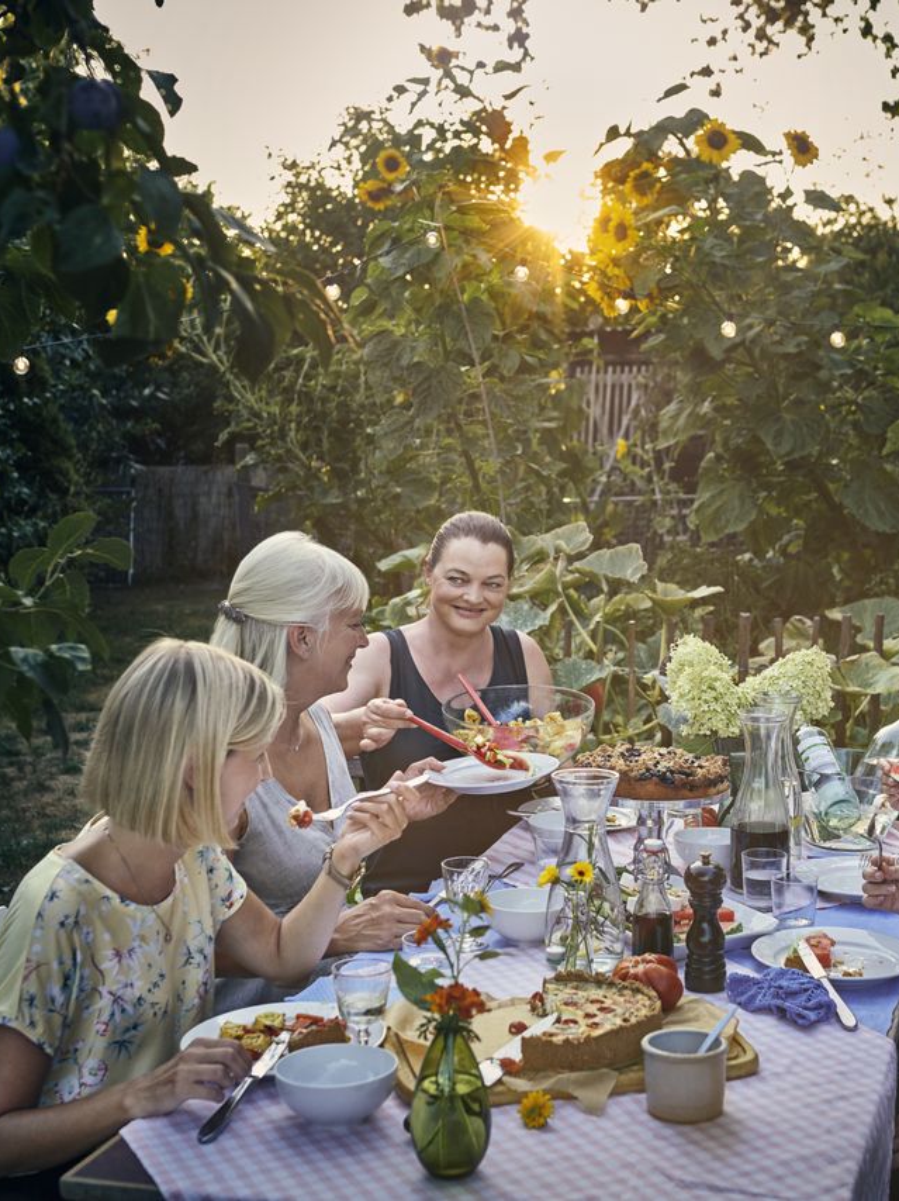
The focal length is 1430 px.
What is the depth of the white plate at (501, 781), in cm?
280.7
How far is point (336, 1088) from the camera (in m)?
1.67
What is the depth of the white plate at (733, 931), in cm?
243.2
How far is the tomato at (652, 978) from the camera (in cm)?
198.3
